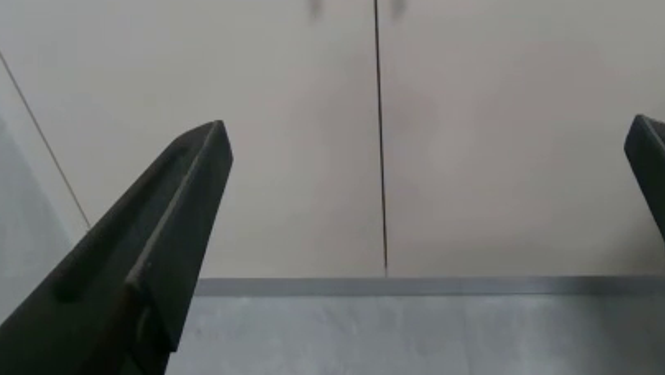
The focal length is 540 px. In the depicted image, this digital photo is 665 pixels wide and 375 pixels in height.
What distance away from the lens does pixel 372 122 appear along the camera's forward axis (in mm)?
565

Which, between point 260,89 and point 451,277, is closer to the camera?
point 260,89

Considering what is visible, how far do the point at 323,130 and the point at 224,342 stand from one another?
40.9 cm

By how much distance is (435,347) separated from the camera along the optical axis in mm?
781

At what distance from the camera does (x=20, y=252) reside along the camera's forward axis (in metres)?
0.643

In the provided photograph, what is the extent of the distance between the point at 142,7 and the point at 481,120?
0.342m

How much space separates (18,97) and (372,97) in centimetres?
35.9

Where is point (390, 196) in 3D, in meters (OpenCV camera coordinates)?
(0.070, 0.010, 0.638)

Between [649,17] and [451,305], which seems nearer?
[649,17]

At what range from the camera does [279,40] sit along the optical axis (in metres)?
0.508

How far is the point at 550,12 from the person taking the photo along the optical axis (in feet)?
1.515

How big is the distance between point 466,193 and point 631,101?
0.204m

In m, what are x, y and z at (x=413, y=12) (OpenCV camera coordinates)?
(0.074, -0.159, 0.477)

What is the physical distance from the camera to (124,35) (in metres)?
0.518

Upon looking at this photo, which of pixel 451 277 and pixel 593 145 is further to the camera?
pixel 451 277

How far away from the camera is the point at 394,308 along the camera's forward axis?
0.837 meters

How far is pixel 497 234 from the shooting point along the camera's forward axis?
66.8 cm
